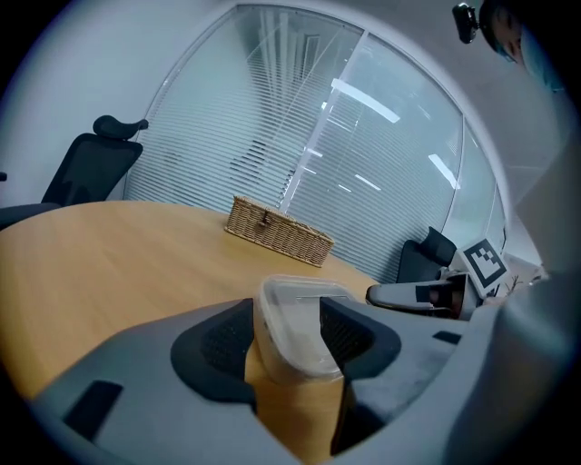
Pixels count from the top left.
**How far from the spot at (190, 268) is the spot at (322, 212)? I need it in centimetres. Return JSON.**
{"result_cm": 61.0}

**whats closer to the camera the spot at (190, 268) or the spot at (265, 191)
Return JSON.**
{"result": "spot at (190, 268)"}

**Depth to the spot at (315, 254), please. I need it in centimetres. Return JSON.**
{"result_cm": 39.6}

